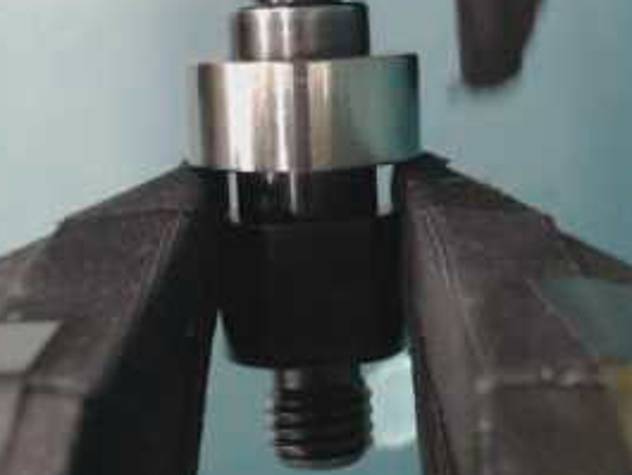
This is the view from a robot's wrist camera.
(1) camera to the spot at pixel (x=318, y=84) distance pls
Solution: 0.144 m
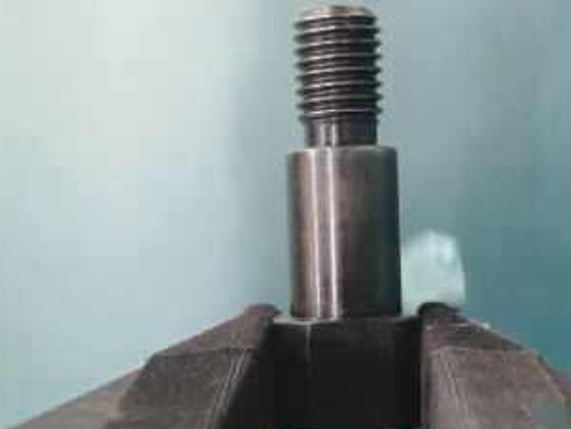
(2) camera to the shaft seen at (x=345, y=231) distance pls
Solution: 0.154 m
